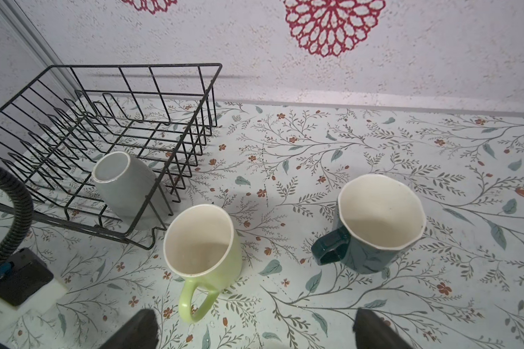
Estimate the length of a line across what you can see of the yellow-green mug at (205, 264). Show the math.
Real size ≈ 11.6 cm
Edges: (190, 207), (215, 300)
Apparent size = √((215 - 190)² + (300 - 207)²) = 96 px
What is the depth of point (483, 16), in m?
0.364
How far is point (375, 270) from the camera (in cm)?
27.7
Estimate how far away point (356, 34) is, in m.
0.427
